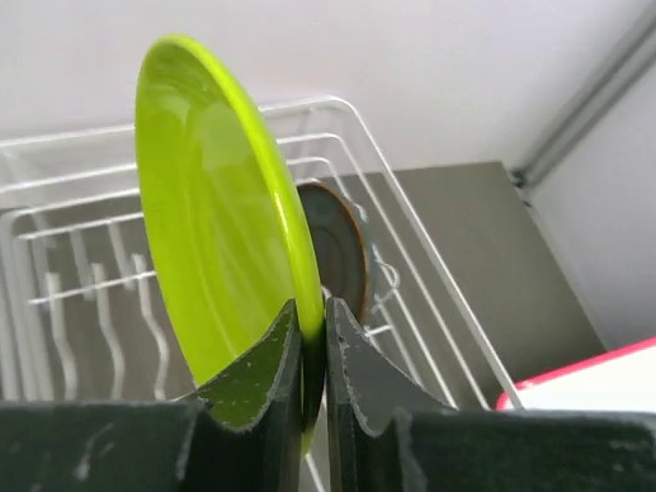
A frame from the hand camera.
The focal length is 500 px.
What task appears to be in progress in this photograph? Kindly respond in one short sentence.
A plate is being placed into or removed from a dish rack.
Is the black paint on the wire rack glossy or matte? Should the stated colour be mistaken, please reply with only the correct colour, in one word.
White
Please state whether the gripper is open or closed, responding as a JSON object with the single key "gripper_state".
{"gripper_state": "closed"}
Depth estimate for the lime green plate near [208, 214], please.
approximately 20.9 cm
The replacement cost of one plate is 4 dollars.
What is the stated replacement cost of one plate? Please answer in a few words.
4 dollars
